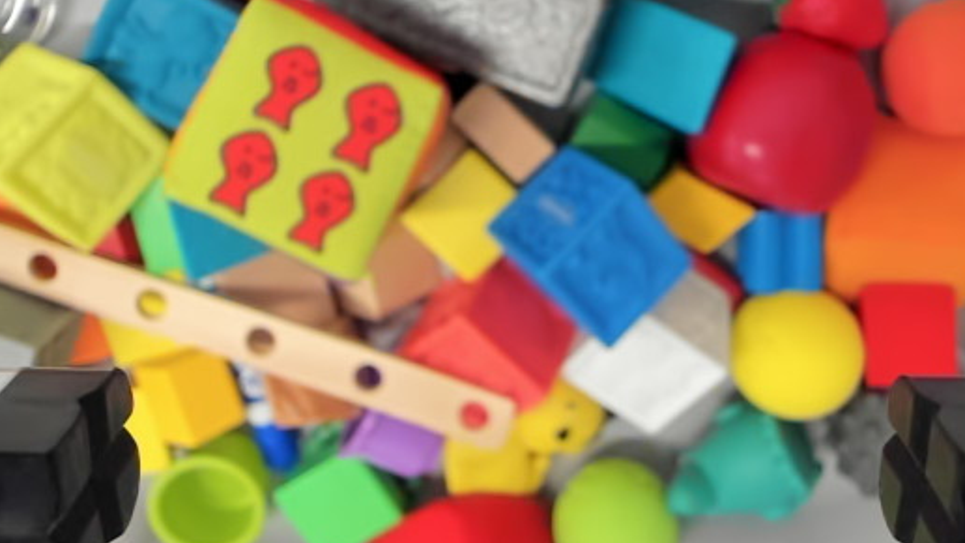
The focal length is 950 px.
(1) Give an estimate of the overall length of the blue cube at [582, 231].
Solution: ~75 mm
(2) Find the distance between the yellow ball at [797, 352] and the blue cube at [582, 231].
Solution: ~129 mm
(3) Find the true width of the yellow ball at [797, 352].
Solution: ~61 mm
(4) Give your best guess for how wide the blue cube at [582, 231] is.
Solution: ~53 mm
